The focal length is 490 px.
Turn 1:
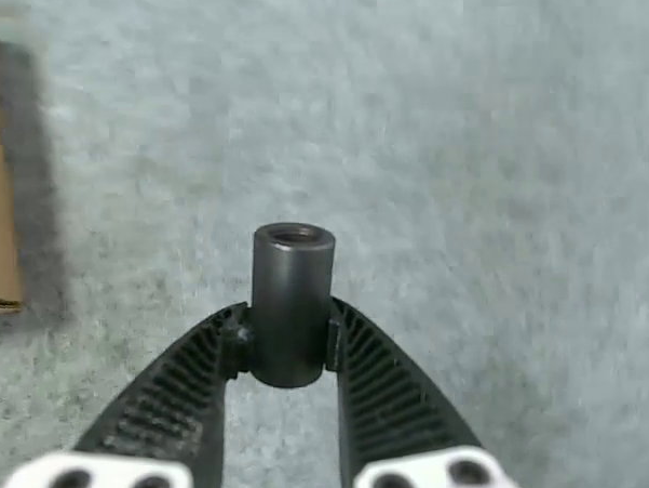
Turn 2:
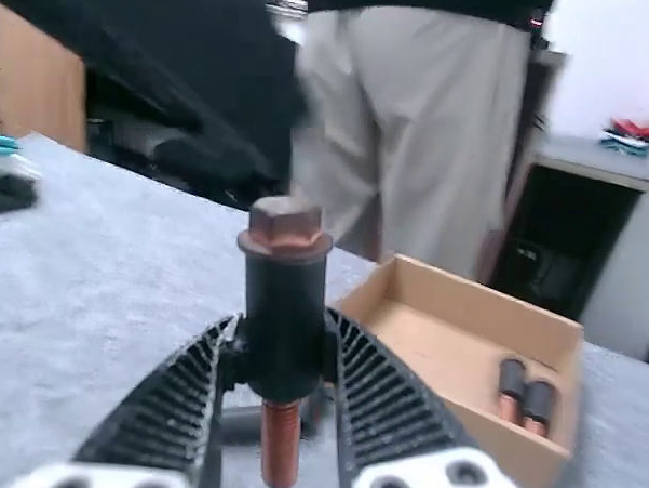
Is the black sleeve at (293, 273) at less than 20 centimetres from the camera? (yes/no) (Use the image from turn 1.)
yes

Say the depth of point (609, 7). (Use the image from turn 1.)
Close to 28.2 centimetres.

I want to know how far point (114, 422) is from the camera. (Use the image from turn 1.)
I'd say 8.7 centimetres.

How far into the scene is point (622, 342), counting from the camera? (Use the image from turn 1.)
I'd say 26.6 centimetres.

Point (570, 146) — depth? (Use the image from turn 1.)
27.4 centimetres, roughly.

